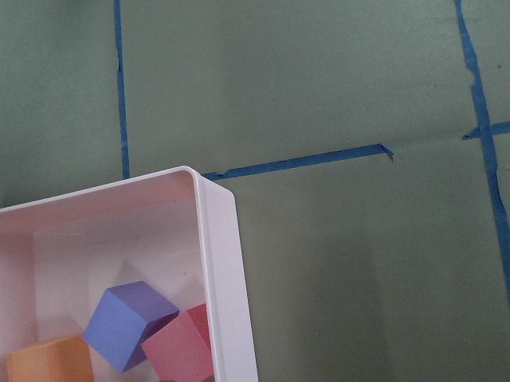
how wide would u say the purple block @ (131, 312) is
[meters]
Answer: approximately 0.063 meters
